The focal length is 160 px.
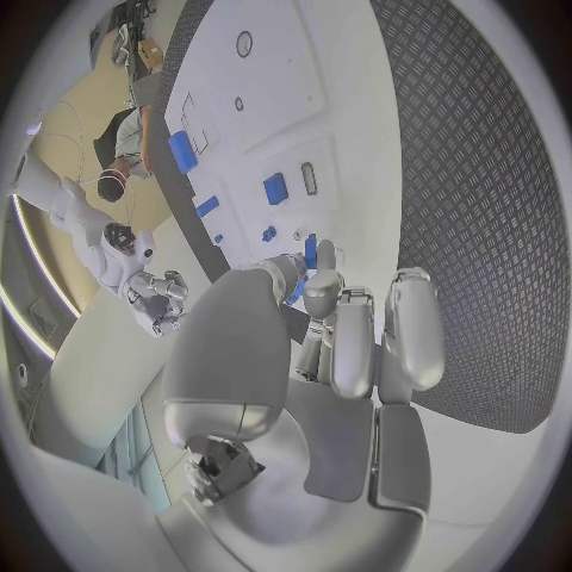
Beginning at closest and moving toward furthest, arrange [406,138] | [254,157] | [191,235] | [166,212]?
[406,138]
[254,157]
[191,235]
[166,212]

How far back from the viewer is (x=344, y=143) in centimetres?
9.7

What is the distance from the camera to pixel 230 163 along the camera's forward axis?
18.0cm

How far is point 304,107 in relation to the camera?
0.301 feet

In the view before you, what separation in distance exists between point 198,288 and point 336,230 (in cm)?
157.5

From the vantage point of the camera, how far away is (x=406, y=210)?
103mm

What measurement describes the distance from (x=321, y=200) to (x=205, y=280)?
156.0 cm

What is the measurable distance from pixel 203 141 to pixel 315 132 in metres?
0.151

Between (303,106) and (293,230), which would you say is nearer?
(303,106)

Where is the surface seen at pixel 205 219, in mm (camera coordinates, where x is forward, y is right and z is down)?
(302, -174, -116)

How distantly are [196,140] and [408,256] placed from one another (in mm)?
279

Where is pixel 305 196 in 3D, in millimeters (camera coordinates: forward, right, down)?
(143, 16, -70)

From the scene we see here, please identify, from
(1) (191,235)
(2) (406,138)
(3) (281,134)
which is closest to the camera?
(2) (406,138)

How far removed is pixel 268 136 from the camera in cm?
12.4

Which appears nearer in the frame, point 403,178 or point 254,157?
point 403,178

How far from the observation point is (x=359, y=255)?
5.93 inches

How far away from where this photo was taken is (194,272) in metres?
1.373

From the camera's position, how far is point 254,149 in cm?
14.5

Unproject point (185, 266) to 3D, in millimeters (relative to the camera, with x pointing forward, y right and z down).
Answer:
(1286, -933, -166)

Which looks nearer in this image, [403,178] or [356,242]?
[403,178]

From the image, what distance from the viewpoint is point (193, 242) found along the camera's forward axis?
0.506 m

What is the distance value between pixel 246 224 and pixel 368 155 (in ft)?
0.643

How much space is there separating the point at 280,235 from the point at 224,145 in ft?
0.398
